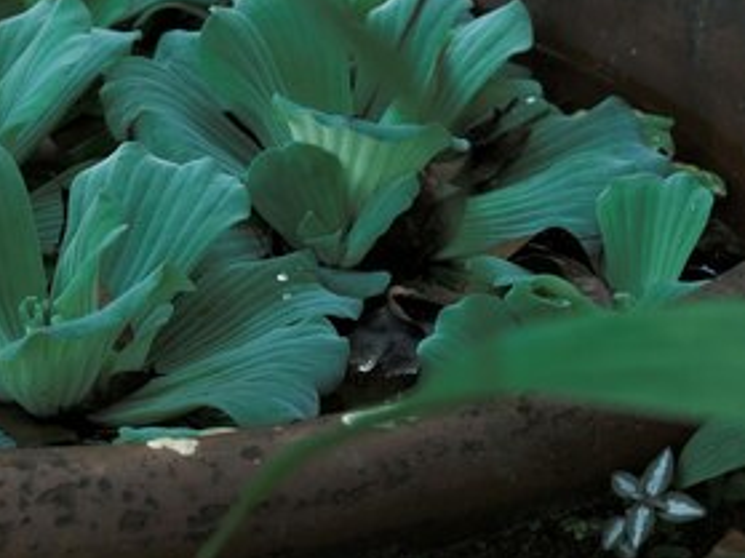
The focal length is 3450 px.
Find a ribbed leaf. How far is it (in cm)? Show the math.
Position in the image: (244, 348)
Edges: (97, 417), (353, 300)
Span in the image = √((353 − 97)² + (417 − 300)²) = 281 px
True span ≈ 10.8 cm
Distance = focal length × true span ÷ span in the image = 3450 × 10.8 ÷ 281 = 132.6 cm
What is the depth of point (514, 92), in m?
1.50
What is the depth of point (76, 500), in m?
1.15
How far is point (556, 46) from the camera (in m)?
1.55
